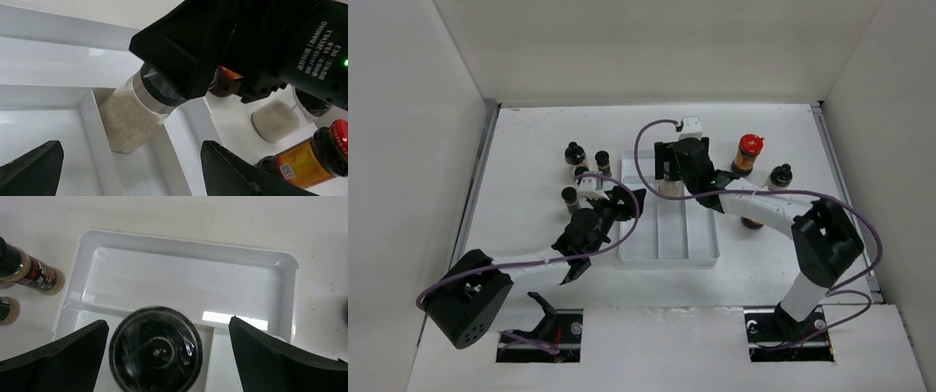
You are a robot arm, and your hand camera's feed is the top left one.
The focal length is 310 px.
Along the gripper's axis, how far is the whitish bottle at column 131, row 118 ahead of the jaws?
Options: 19.1 cm | 9.9 cm
9.9 cm
